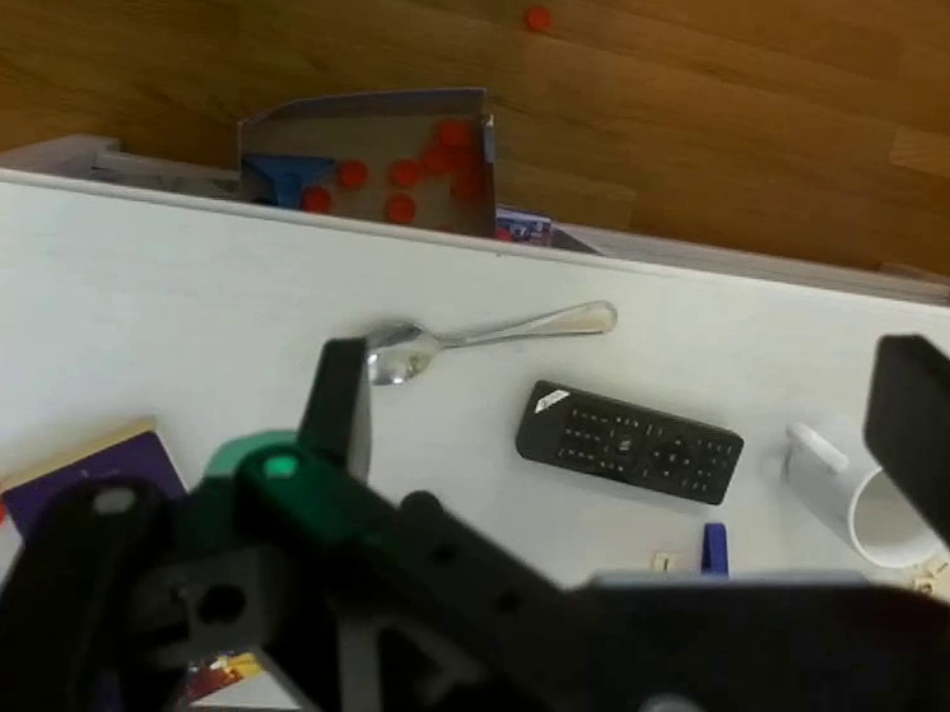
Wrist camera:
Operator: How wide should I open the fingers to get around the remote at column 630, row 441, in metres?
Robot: ~0.057 m
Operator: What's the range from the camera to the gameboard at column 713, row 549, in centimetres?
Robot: ~69.9 cm
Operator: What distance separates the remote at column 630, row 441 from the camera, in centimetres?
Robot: ~65.4 cm
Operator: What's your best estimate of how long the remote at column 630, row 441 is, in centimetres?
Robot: ~15.8 cm
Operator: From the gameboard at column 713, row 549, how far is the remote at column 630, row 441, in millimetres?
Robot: ~122 mm
